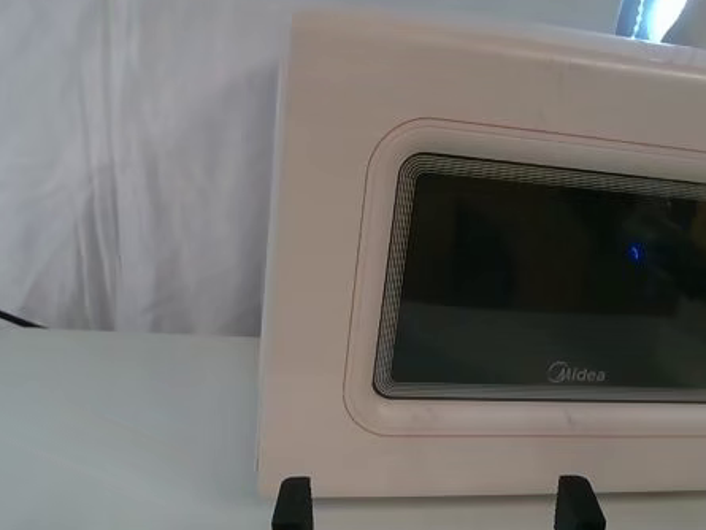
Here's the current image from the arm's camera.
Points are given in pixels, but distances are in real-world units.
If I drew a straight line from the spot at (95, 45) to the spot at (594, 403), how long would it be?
49.0 cm.
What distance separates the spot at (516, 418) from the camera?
33.4 cm.
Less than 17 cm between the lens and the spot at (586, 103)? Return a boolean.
False
